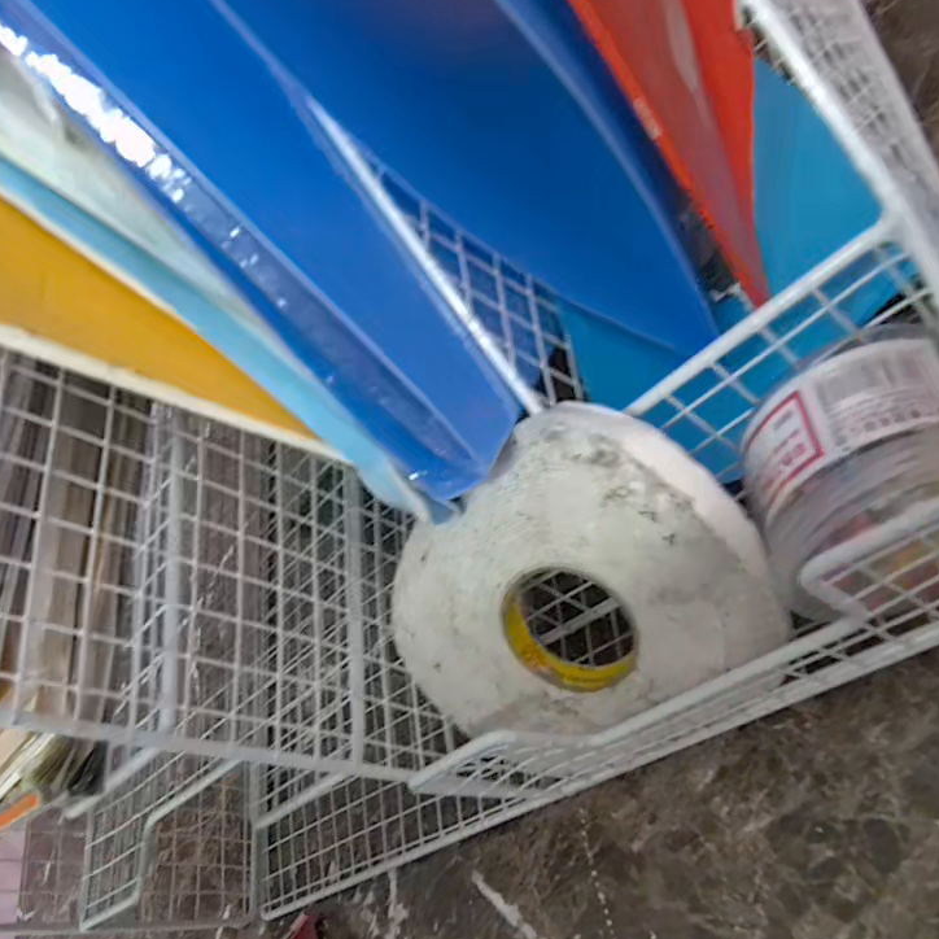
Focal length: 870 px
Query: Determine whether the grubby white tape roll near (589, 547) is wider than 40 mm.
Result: yes
